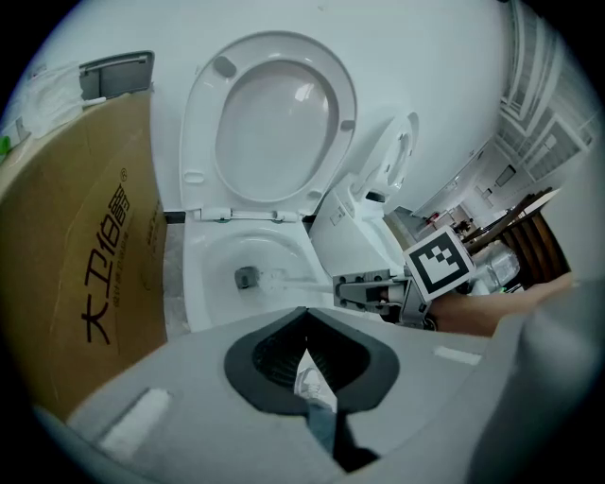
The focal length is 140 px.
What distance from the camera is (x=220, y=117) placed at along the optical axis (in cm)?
16.7

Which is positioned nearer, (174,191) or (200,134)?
(200,134)

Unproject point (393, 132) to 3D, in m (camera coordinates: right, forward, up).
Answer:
(0.401, 0.487, 0.480)

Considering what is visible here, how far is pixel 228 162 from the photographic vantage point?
240mm

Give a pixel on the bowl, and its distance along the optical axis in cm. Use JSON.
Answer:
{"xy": [203, 274], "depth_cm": 26.3}

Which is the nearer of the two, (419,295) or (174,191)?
(419,295)

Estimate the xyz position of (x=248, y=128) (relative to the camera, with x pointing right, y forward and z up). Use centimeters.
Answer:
(-10.2, 21.1, 20.4)

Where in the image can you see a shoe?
(310, 382)

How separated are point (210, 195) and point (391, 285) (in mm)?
367

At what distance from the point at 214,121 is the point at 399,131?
0.73m

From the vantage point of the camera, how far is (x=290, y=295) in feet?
1.45

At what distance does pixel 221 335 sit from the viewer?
0.06 m

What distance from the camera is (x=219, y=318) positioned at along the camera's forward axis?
302 millimetres

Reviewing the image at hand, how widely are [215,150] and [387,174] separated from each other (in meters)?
0.71

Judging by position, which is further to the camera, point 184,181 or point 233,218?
point 233,218

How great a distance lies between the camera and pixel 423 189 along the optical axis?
154.7cm

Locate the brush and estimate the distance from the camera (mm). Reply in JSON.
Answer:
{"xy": [269, 280], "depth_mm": 489}

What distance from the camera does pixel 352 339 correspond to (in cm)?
6.2

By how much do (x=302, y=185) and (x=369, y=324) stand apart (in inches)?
13.50

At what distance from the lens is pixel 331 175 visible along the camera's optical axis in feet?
1.19
